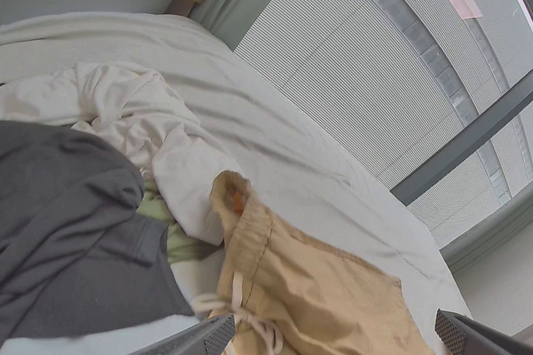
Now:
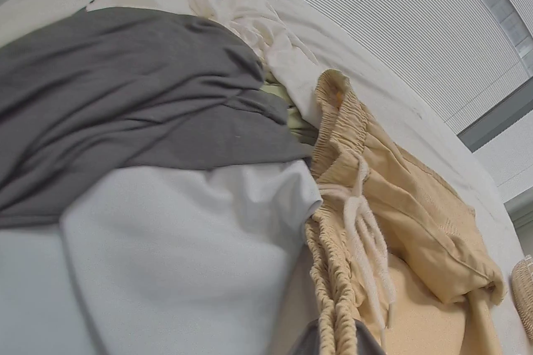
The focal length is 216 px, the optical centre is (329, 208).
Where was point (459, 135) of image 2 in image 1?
[393, 190]
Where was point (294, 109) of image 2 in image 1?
[176, 226]
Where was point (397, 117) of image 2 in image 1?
[316, 195]
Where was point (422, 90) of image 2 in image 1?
[356, 150]
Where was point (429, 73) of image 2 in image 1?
[362, 133]
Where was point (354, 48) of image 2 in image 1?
[284, 113]
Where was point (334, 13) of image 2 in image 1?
[273, 73]
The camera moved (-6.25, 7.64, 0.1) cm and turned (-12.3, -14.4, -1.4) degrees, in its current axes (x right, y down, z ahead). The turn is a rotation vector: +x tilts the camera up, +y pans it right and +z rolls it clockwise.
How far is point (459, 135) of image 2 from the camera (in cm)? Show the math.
In image 1: (393, 190)
Lens distortion: too large to triangulate
Estimated depth ≈ 128.2 cm
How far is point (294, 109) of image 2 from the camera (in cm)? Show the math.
In image 1: (176, 226)
Lens distortion: too large to triangulate
Estimated depth ≈ 21.6 cm
